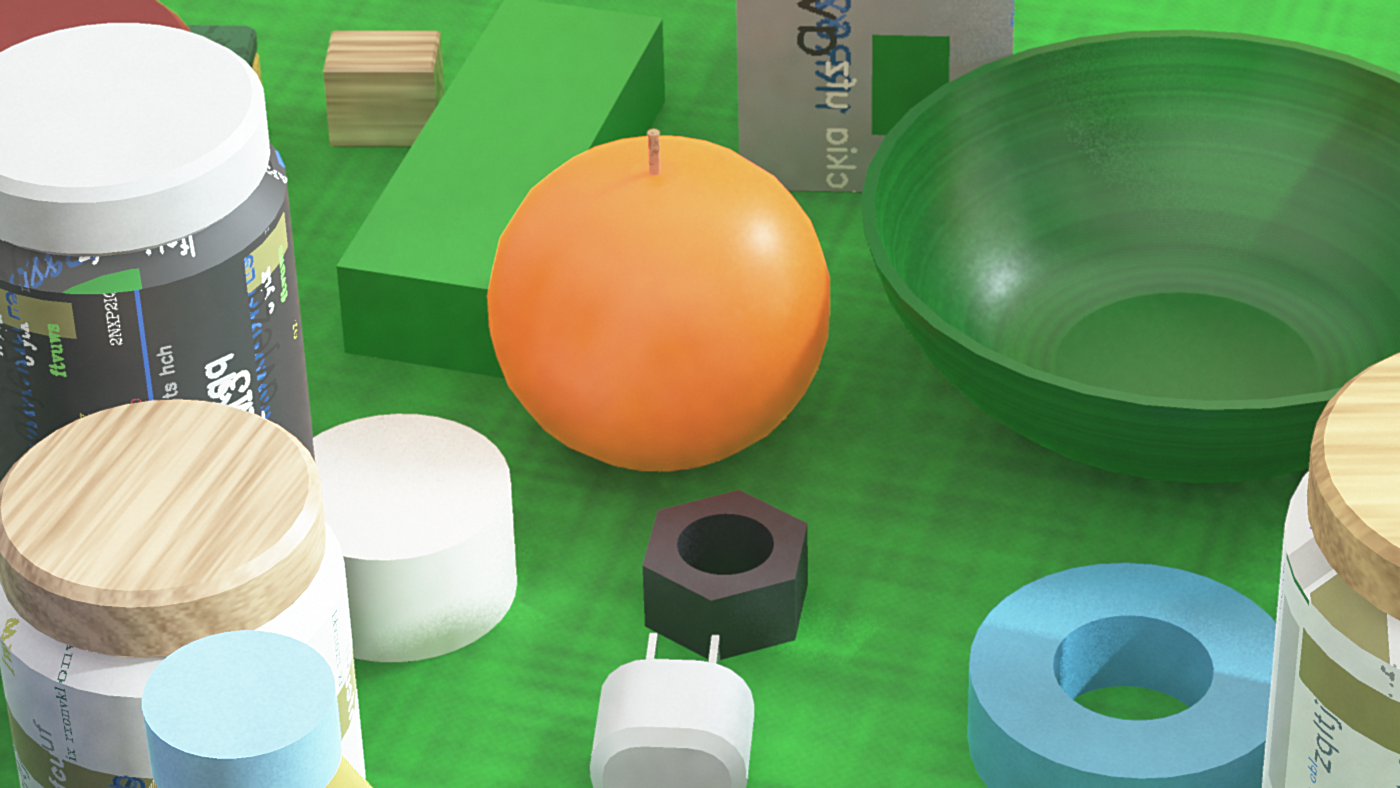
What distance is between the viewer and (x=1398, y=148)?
89.7 cm

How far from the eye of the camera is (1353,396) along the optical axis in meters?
0.684

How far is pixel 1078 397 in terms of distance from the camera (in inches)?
31.68

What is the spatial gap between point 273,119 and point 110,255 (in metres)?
0.285

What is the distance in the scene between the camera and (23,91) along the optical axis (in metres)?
0.717

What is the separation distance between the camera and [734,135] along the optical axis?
97.1 centimetres

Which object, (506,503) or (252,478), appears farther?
(506,503)

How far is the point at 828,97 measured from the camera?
933 mm

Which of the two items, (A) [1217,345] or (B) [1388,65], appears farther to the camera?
(B) [1388,65]

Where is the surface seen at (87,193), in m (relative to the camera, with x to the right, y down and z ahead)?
(-0.109, -0.036, 0.691)

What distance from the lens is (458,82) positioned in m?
0.948

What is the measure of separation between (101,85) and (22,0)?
117 mm

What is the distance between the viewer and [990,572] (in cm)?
83.3

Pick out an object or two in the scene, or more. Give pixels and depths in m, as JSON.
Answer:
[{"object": "charger", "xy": [673, 725], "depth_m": 0.759}, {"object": "bowl", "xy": [1149, 244], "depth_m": 0.915}]

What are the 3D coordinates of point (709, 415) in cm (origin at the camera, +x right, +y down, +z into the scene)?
(0.2, 0.5, 82.9)

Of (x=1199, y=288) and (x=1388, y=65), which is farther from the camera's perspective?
(x=1388, y=65)

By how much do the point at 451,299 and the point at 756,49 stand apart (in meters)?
0.102

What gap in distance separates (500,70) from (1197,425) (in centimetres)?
22.9
